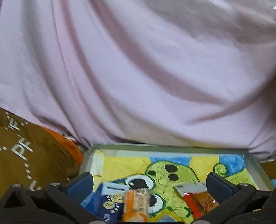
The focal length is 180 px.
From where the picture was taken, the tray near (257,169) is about 0.301 m away.
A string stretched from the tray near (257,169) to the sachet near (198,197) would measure 0.167 m.
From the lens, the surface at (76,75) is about 0.332 m away.
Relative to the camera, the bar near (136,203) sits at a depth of 0.224 m.
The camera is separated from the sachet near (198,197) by 0.251 m.
